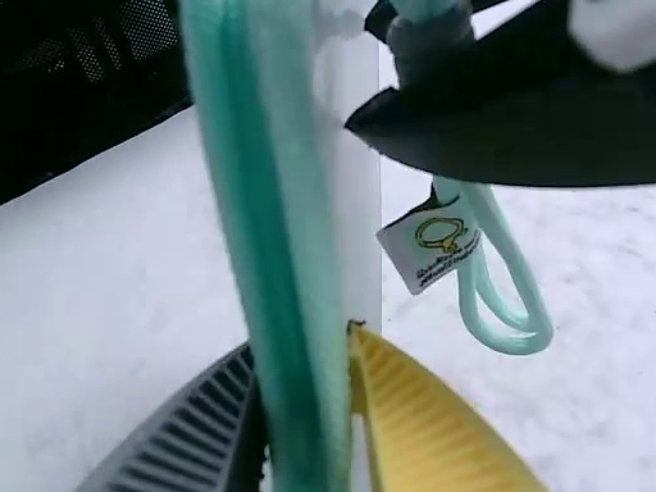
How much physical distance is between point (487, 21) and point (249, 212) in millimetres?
471

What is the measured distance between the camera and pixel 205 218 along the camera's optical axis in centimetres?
39.6

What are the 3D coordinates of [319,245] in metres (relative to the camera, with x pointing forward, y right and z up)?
(0.100, -0.001, 0.000)

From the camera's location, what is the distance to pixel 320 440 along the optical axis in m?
0.11

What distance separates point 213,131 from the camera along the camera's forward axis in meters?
0.09

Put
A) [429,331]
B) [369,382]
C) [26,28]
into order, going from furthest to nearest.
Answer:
[26,28], [429,331], [369,382]

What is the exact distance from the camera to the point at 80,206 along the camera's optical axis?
435 millimetres

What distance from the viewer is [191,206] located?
1.339 feet

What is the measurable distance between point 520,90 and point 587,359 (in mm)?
219

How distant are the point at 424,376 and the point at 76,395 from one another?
0.26m

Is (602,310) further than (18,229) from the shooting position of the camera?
No

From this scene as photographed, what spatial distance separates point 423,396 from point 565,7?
2.70 inches

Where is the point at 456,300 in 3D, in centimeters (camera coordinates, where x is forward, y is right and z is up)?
(30.6, 6.8, -2.9)

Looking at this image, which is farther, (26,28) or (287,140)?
(26,28)

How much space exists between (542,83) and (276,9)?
3.9 centimetres

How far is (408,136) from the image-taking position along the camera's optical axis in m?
0.11

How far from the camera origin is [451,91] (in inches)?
3.94

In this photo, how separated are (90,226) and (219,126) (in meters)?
0.36

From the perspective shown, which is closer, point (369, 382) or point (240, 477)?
point (240, 477)

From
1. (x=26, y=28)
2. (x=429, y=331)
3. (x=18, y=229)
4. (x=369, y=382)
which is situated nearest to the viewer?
(x=369, y=382)

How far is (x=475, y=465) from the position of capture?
8.7 cm

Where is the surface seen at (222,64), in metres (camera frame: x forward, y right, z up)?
(0.084, -0.015, 0.026)

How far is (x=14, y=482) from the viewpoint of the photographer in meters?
0.28
